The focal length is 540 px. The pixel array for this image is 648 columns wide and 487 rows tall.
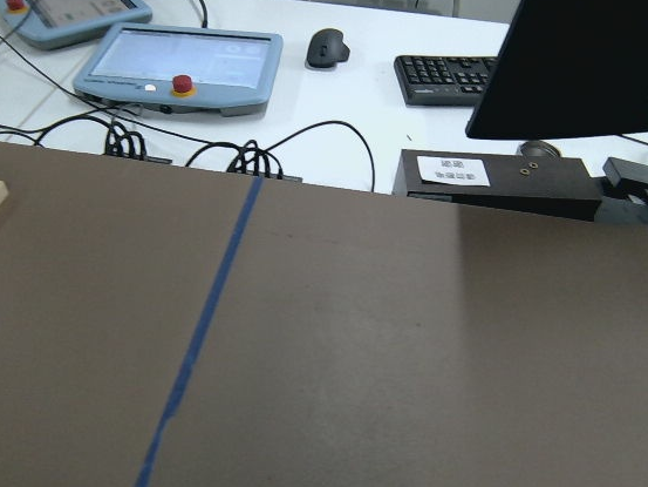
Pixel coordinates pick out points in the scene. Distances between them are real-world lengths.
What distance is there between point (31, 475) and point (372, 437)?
9.00 inches

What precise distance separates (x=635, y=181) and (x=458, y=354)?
42.1cm

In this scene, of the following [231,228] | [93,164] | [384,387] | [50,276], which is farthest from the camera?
[93,164]

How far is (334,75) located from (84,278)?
1.975 ft

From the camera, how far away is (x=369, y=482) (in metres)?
0.363

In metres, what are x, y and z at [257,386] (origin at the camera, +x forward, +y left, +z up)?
(0.405, 0.050, -0.107)

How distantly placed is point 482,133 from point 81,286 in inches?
16.77

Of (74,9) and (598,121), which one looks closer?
(598,121)

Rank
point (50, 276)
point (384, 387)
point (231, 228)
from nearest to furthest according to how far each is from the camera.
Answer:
point (384, 387) < point (50, 276) < point (231, 228)

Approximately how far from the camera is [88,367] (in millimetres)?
406

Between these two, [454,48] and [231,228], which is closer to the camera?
[231,228]

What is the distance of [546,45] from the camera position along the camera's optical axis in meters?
0.496

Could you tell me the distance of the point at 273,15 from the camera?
1.061 meters

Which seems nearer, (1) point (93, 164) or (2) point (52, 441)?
(2) point (52, 441)

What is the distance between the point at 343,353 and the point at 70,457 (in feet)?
0.676

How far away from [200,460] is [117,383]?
8.9cm

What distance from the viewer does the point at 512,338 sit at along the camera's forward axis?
0.450 metres

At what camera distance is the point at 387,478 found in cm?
36.5

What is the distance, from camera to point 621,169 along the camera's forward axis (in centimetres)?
70.9

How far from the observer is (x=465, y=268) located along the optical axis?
0.500 m

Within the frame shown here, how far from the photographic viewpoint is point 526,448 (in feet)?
1.266

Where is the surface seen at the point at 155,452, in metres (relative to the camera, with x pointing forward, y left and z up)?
(0.366, 0.115, -0.142)

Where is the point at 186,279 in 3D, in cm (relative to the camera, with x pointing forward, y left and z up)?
(46.9, 11.9, -3.2)
